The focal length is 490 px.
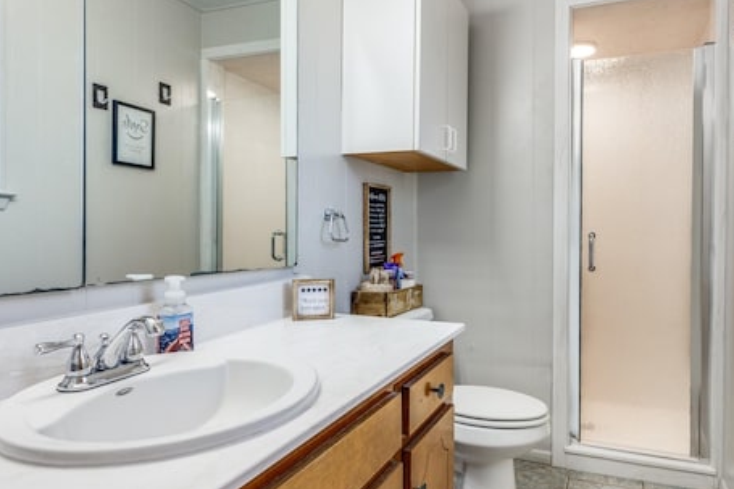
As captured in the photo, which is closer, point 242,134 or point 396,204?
point 242,134

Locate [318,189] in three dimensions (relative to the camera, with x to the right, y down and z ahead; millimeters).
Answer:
(-168, -201, 1810)

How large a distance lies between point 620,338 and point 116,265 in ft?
7.04

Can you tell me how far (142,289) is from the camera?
1.19 metres

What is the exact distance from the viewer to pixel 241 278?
4.85 feet

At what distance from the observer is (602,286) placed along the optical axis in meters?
2.28

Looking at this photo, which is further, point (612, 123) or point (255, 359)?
point (612, 123)

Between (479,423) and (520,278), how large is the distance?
810 millimetres

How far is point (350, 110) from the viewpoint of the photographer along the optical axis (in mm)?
1918

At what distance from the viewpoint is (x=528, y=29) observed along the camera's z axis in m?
2.28

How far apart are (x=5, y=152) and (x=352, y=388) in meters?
0.74

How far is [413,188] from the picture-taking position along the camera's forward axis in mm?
2540

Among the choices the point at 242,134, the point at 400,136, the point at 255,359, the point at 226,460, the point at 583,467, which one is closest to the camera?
the point at 226,460

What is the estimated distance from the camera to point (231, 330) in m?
1.39

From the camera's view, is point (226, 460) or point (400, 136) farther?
point (400, 136)

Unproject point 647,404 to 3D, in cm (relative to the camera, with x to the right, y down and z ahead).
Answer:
(136, 77, 224)

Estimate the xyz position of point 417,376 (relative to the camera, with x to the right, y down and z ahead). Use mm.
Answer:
(125, 319, 1181)

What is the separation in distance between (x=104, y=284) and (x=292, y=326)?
530 millimetres

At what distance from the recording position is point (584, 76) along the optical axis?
2.23 metres

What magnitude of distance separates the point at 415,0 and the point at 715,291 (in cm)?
174

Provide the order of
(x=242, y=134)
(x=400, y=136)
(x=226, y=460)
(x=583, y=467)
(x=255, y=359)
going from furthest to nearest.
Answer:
1. (x=583, y=467)
2. (x=400, y=136)
3. (x=242, y=134)
4. (x=255, y=359)
5. (x=226, y=460)

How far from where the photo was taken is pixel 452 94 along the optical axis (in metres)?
2.12

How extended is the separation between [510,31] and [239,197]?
1.65m
